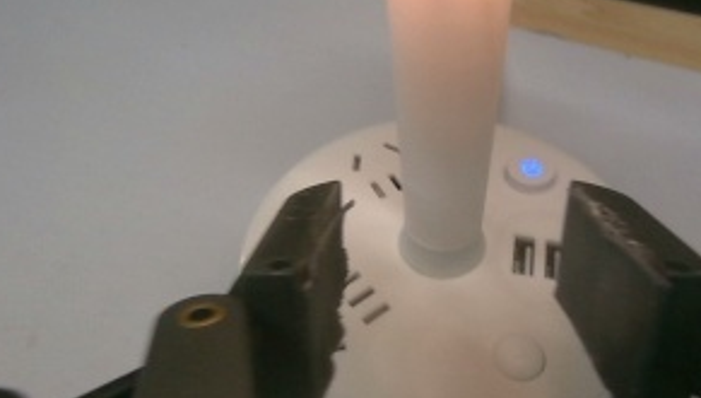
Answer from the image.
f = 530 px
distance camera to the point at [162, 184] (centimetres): 21.6
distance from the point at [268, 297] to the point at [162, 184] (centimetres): 15.6
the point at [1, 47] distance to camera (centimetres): 30.0
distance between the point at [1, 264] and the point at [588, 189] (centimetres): 19.7
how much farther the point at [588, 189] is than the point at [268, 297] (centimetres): 2.1
